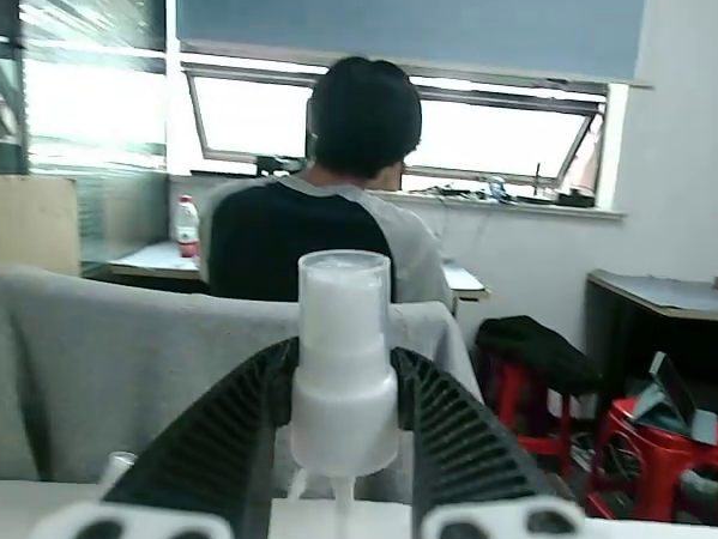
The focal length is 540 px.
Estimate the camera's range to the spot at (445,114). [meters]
Around 2.365 meters.
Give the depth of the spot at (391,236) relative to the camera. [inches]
Around 37.9 inches.
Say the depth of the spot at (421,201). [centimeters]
Around 237.1 centimeters.
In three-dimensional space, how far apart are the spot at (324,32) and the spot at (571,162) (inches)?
Around 47.6 inches.
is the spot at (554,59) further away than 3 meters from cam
Nope.
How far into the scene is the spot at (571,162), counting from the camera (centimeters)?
Around 241.7 centimeters.
